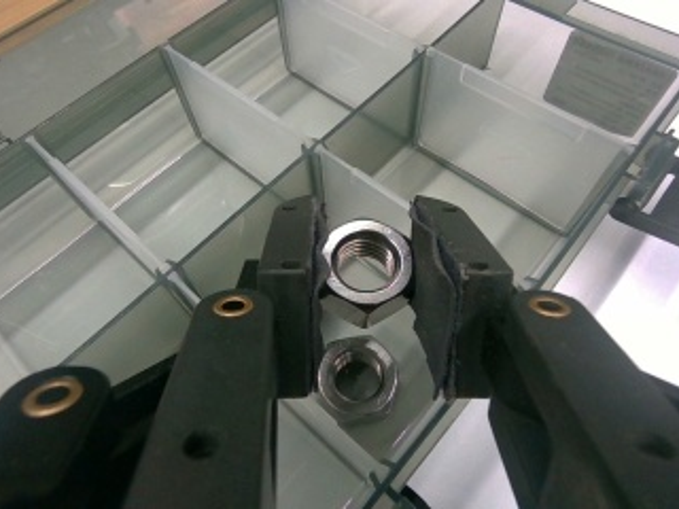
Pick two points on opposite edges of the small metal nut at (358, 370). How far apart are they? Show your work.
Real size ≈ 2.1 cm
Opposite edges: (358, 338), (358, 420)
Apparent size = 420 - 338 = 82 px
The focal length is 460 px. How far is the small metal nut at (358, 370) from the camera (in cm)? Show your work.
Distance from the camera = focal length × real size / apparent size = 460 × 2.1 / 82 = 11.8 cm
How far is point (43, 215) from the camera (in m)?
0.163
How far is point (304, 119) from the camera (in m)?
0.180
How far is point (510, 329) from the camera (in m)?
0.062
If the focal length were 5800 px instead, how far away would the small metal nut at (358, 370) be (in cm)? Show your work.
Distance from the camera = focal length × real size / apparent size = 5800 × 2.1 / 82 = 148.5 cm
